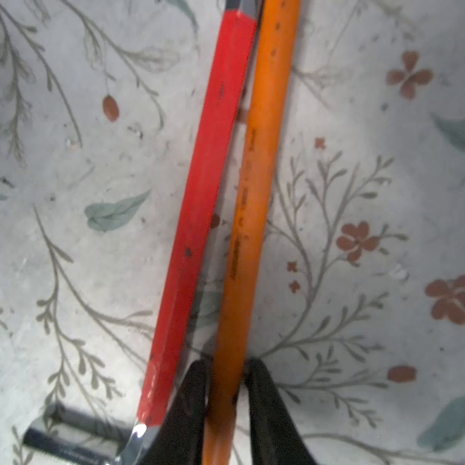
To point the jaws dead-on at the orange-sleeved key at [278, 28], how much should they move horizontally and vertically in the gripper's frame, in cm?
Right by 1.6 cm, up by 10.2 cm
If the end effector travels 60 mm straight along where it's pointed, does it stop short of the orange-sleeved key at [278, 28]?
No
